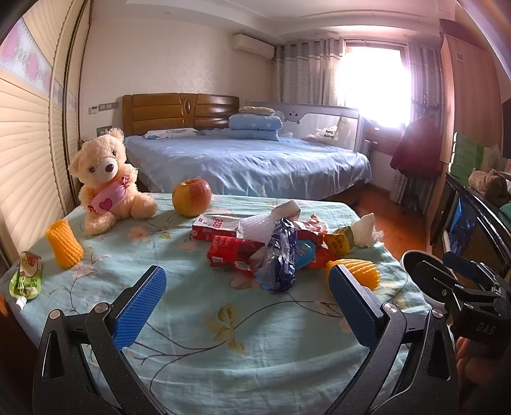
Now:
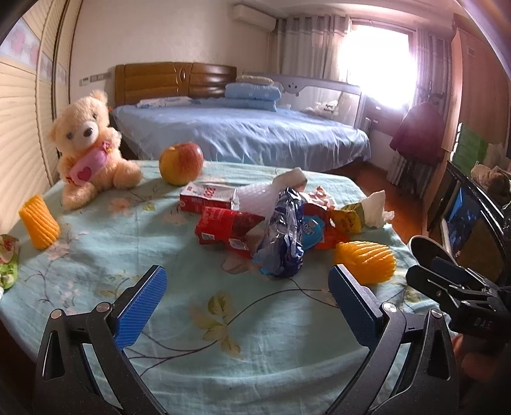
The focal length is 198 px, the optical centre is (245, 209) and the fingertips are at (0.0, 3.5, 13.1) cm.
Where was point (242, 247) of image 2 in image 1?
[246, 268]
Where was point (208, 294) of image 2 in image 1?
[218, 306]
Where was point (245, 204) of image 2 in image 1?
[248, 233]
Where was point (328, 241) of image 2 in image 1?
[320, 261]
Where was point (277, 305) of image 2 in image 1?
[275, 313]
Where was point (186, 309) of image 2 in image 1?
[201, 317]
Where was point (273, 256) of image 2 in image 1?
[270, 273]
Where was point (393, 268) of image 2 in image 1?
[377, 280]
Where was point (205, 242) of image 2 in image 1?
[216, 264]
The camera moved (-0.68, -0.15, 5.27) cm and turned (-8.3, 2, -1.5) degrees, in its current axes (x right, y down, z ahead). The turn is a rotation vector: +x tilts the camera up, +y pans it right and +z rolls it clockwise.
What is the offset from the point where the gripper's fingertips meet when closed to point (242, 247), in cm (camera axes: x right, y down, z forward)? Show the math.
Match in image 1: (246, 268)
Lens distortion: small
Corrected for the turn = (246, 268) rotated by (8.3, -2, 1.5) degrees = (238, 238)
Parallax in y = 238 - 247 = -9 px, too small to triangulate
Estimated depth ≈ 23.7 cm
Right of the camera = (x - centre x) · depth / focal length = (242 - 245) · 23.7 / 198 = -0.4 cm
Down from the camera = (y - centre y) · depth / focal length = (247 - 209) · 23.7 / 198 = 4.5 cm
Offset = (right, down, depth) - fingertips = (-0.4, 4.5, 23.7) - (0.0, 3.5, 13.1) = (-0.4, 1.0, 10.6) cm
Between the fingers? no
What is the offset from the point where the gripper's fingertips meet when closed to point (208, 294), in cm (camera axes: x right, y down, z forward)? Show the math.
Match in image 1: (218, 306)
Lens distortion: too large to triangulate
Estimated depth ≈ 19.3 cm
Right of the camera ≈ -4.0 cm
Down from the camera ≈ 9.0 cm
Offset = (right, down, depth) - fingertips = (-4.0, 9.0, 19.3) - (0.0, 3.5, 13.1) = (-4.0, 5.5, 6.2) cm
Between the fingers? no
